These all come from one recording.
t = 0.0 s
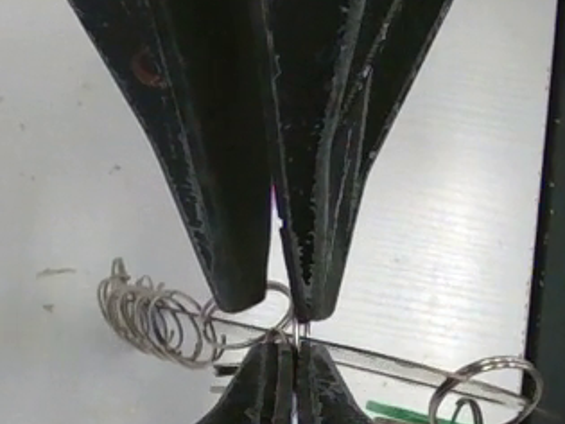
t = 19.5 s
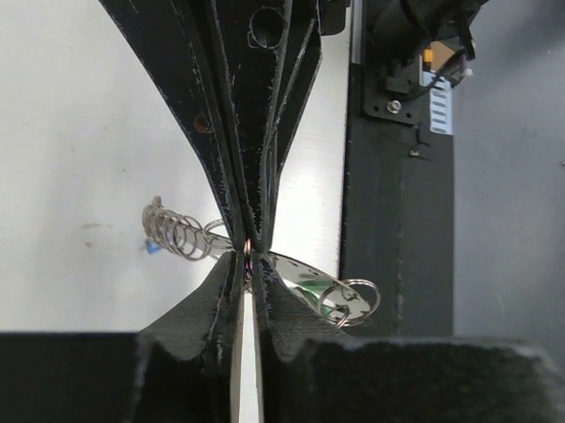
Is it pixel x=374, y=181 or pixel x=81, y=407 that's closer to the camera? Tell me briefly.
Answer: Pixel x=81, y=407, by the look of it.
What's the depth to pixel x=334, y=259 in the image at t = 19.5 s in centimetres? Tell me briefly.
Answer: The depth is 41.4 centimeters.
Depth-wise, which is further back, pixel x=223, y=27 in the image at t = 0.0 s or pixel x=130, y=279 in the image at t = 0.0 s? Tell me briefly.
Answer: It's pixel x=130, y=279 in the image at t = 0.0 s.
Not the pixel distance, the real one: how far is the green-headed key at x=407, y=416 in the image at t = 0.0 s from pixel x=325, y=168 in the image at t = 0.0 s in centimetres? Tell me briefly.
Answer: approx 27.4 centimeters
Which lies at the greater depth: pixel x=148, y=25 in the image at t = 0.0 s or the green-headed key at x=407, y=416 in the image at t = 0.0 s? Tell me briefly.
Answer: That would be the green-headed key at x=407, y=416 in the image at t = 0.0 s.
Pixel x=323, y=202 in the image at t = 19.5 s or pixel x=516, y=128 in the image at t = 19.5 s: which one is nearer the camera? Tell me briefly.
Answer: Going with pixel x=323, y=202 in the image at t = 19.5 s.
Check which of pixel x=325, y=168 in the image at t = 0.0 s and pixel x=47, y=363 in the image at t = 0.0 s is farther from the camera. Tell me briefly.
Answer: The farther one is pixel x=47, y=363 in the image at t = 0.0 s.
